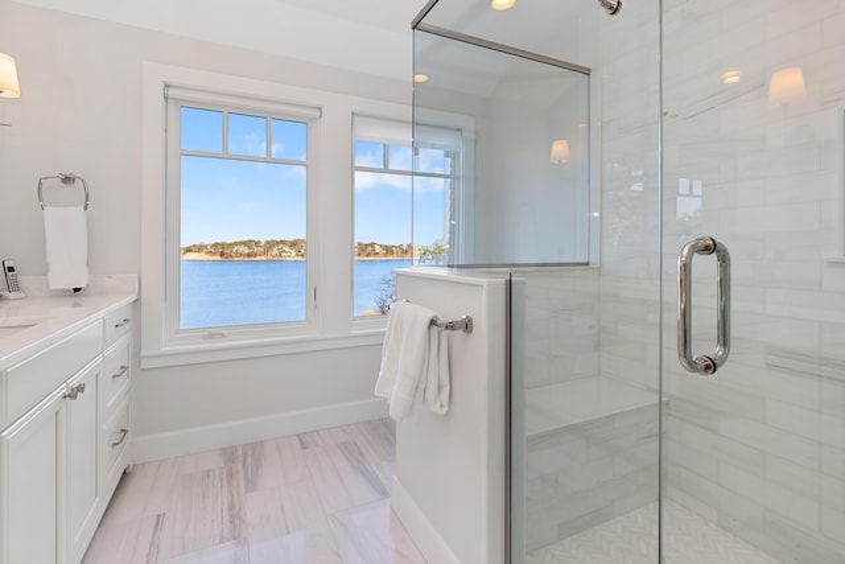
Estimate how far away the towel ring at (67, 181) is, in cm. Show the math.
Edges: (36, 191), (89, 191)
True size ≈ 26.3 cm
Size in the image = 89 - 36 = 53 px
Focal length ≈ 400 px
Depth = focal length * true size / size in the image = 400 * 26.3 / 53 = 198.5 cm
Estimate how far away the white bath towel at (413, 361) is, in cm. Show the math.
Edges: (409, 302), (399, 421)
True size ≈ 40.1 cm
Size in the image = sqrt((409 - 399)^2 + (421 - 302)^2) = 119 px
Depth = focal length * true size / size in the image = 400 * 40.1 / 119 = 134.8 cm
